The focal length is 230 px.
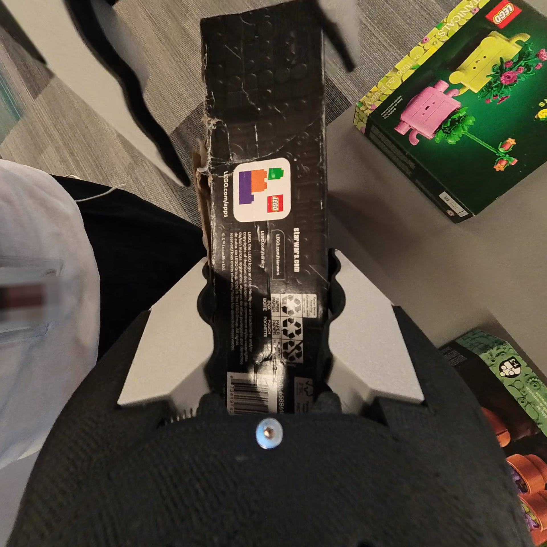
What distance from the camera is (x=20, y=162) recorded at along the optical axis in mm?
1542

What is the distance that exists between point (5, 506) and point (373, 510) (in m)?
1.603

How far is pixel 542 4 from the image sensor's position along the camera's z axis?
28.8 cm

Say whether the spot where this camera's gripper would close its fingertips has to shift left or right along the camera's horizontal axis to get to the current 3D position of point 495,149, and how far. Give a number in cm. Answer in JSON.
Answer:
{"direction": "right", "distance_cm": 25.6}

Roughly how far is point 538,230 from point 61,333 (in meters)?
0.570

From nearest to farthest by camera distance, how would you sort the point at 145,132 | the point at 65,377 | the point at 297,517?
the point at 297,517, the point at 145,132, the point at 65,377

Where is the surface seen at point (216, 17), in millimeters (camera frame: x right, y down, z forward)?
(-28, -126, 113)

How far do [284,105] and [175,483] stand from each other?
137 millimetres

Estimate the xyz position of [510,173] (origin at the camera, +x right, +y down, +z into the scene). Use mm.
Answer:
(268, -113, 259)

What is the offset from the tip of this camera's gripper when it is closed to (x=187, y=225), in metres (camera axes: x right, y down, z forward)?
(-0.179, -0.088, 0.329)

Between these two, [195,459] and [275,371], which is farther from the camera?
[275,371]

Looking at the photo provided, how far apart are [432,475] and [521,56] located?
431mm

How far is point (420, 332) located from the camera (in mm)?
80

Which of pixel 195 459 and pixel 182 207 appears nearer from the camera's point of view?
pixel 195 459

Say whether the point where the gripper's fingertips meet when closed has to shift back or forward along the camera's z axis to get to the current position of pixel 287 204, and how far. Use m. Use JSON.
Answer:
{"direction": "back", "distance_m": 0.044}

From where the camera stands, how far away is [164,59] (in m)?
1.241

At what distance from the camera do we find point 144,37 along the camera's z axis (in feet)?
4.183

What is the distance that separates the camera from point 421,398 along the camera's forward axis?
0.060 meters

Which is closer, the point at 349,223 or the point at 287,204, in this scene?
the point at 287,204

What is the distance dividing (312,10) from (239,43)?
0.036m

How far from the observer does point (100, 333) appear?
27.6 centimetres

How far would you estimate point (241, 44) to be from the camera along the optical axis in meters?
0.111

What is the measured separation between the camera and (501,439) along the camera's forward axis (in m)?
0.250

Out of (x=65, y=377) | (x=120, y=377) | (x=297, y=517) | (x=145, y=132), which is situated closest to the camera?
(x=297, y=517)

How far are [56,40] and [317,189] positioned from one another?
110 mm

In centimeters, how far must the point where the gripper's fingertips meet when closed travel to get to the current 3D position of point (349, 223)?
23.7

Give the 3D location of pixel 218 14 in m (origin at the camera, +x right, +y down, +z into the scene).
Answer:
(-0.275, -1.304, 1.155)
